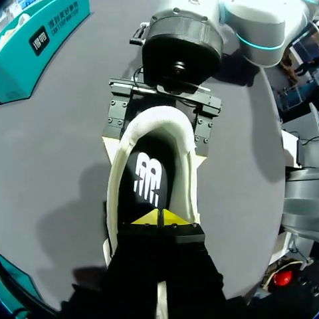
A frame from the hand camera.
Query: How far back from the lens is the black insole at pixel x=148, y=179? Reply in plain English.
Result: Depth: 156 millimetres.
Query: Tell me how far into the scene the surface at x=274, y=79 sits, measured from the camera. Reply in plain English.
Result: It's roughly 1388 millimetres from the lens.
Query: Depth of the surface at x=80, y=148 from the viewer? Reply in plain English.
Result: Roughly 187 millimetres.
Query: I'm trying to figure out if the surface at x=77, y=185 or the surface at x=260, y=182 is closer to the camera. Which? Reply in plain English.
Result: That's the surface at x=77, y=185.
